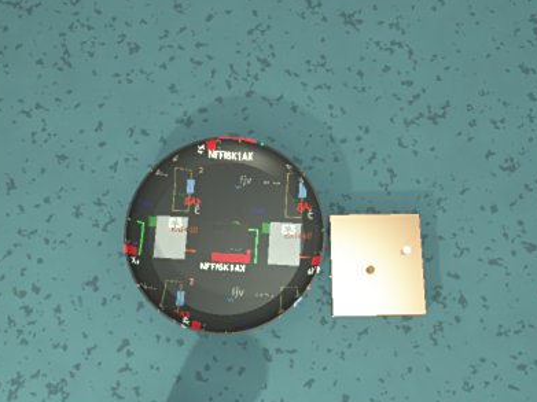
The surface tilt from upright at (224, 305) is 90°.
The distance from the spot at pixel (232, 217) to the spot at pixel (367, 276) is 12.6cm.
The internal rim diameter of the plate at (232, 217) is 16.5cm.
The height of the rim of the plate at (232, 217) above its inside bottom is 1.9cm.
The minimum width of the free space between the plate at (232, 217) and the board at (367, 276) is 0.8cm.
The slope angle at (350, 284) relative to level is 0°.
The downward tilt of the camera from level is 76°.
